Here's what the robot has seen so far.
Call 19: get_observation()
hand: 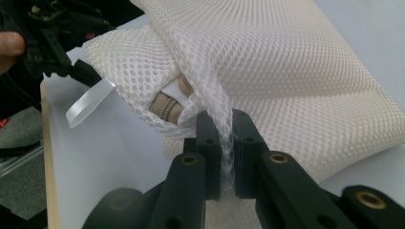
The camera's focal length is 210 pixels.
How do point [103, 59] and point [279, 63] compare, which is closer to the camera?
point [103, 59]
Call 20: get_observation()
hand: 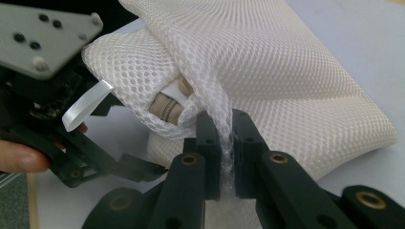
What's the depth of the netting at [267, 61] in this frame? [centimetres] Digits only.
15.1
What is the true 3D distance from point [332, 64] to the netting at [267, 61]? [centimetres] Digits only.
7.0
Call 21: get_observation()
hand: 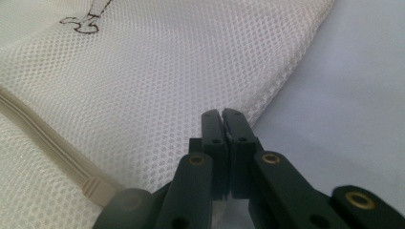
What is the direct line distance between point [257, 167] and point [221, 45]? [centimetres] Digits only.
13.4
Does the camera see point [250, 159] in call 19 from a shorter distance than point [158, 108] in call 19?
Yes
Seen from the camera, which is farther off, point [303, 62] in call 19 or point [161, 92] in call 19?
point [303, 62] in call 19
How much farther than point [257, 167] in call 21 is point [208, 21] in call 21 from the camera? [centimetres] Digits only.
11.9
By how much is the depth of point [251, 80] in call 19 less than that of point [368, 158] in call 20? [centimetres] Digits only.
2.6
